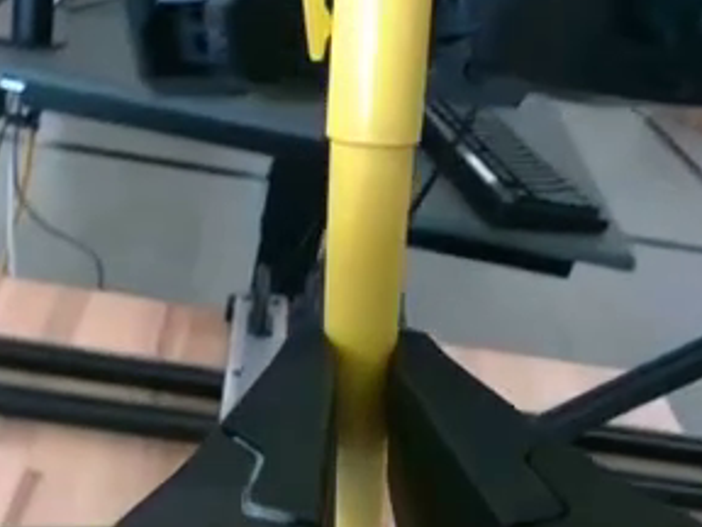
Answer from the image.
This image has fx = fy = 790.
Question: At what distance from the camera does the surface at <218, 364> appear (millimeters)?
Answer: 704

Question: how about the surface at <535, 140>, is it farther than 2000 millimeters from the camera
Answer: no

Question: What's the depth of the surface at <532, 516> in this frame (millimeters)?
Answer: 63

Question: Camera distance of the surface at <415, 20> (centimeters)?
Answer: 8.8

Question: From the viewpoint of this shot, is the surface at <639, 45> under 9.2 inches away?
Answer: yes

